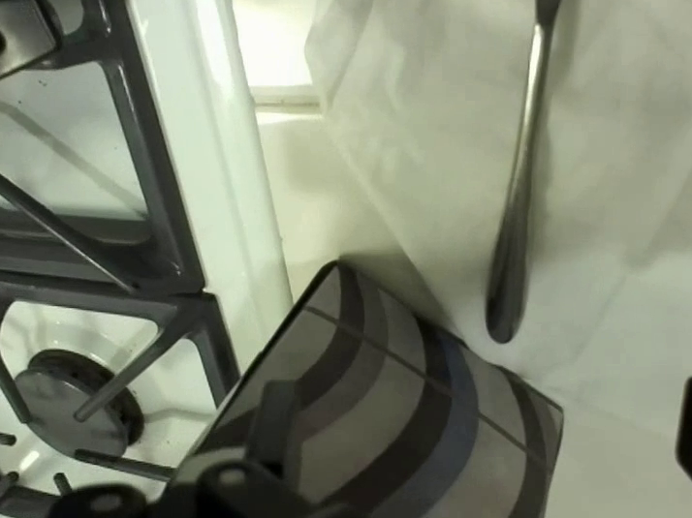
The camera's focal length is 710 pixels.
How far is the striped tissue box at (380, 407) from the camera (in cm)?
25.9
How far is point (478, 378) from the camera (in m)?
0.276
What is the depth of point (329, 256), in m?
0.288
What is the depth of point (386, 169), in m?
0.252
